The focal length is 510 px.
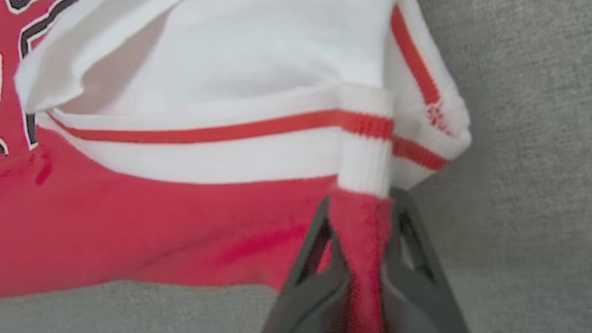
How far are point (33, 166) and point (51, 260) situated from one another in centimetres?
4.2

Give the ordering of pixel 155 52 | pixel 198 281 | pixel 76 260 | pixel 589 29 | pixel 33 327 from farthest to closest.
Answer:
pixel 33 327 → pixel 76 260 → pixel 198 281 → pixel 155 52 → pixel 589 29

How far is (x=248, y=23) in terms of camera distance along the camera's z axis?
13.3 cm

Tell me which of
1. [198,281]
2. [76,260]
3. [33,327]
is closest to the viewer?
[198,281]

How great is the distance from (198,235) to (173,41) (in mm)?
58

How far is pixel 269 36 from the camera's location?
0.421 feet

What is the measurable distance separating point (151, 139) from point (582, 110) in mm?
114

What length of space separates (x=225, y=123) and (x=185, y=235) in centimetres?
4.7

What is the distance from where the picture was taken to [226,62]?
13.4 centimetres

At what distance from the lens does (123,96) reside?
0.158 m

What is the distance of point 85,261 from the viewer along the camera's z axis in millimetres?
197

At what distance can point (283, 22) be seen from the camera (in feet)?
0.420

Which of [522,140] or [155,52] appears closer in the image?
[522,140]

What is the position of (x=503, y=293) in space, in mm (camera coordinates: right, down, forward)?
(53, 33, 125)

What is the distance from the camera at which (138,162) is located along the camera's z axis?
156mm

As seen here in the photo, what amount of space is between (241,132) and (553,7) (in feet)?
0.274

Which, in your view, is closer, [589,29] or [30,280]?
[589,29]

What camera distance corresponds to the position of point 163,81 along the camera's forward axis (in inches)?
5.82

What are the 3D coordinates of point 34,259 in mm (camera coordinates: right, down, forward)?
(-101, 36, 212)

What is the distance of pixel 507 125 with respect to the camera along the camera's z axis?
0.123m

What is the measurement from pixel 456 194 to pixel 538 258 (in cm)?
2.6

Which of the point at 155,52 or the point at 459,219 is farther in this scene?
the point at 155,52

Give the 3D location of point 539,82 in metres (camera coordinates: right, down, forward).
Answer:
(0.060, -0.021, 0.119)
